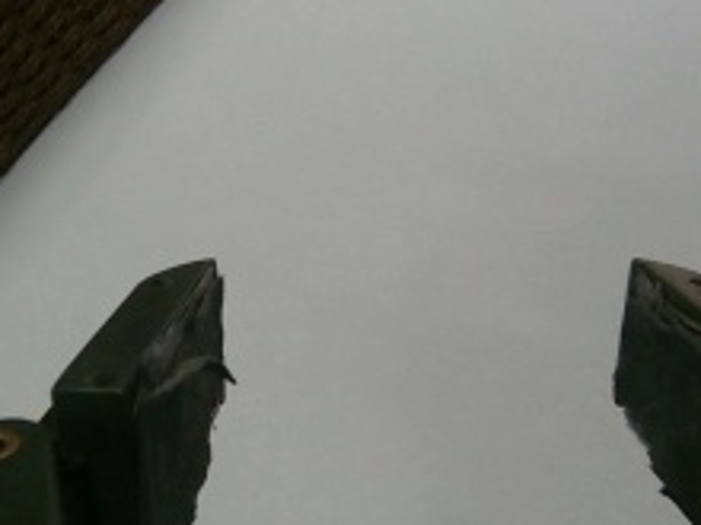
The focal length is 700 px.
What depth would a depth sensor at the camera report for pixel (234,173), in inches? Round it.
12 inches
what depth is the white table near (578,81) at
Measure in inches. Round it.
10 inches
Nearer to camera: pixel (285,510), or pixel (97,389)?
pixel (97,389)
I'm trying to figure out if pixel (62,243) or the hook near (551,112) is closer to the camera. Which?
not in the image
